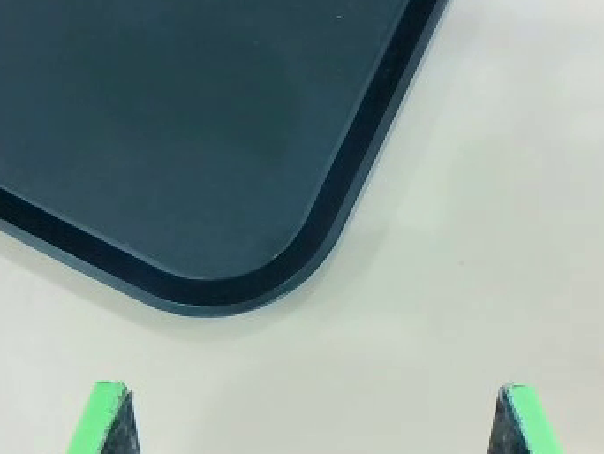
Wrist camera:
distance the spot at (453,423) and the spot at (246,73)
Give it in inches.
7.2
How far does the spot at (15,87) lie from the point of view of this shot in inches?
10.1
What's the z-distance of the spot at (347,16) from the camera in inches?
10.8
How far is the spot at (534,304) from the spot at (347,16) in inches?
6.3
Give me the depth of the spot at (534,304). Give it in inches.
11.2
